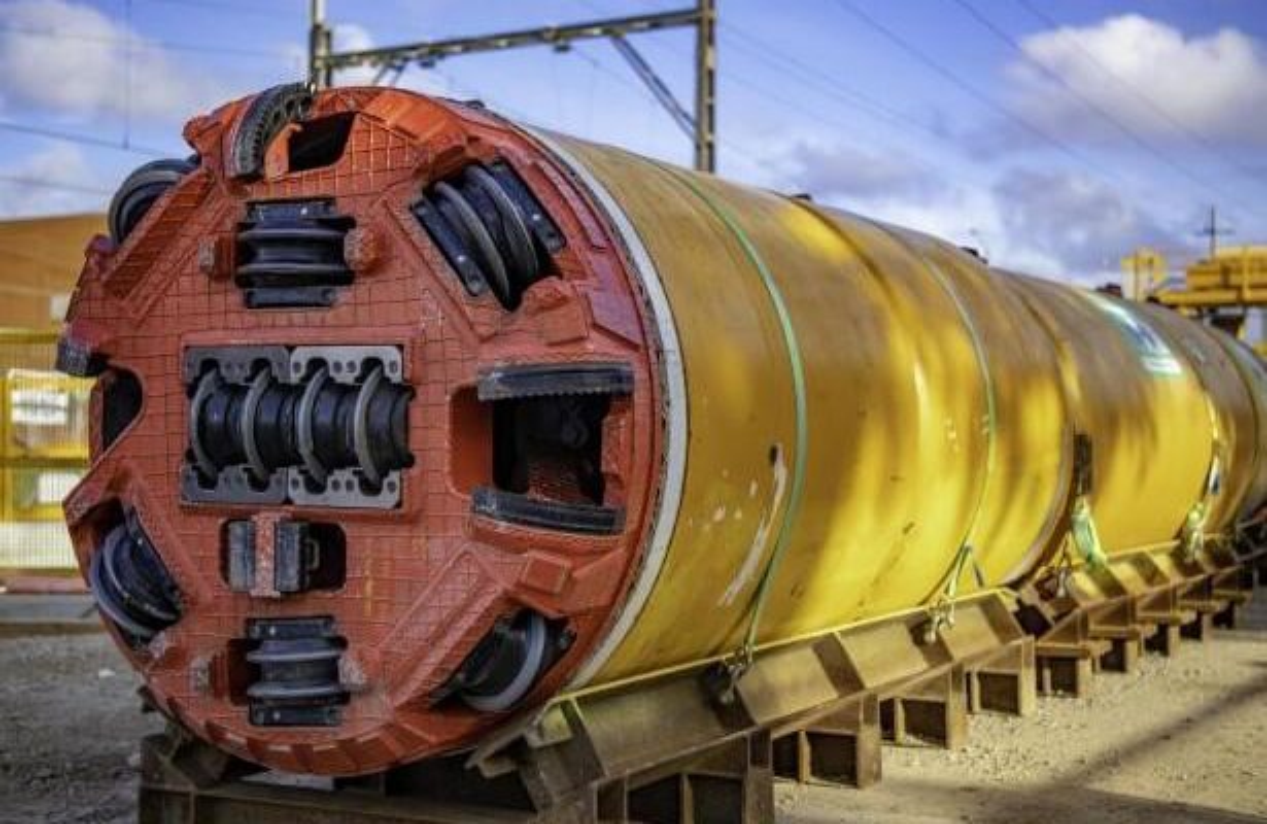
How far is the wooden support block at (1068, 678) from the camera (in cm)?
917.2
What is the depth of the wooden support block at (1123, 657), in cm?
1007.8
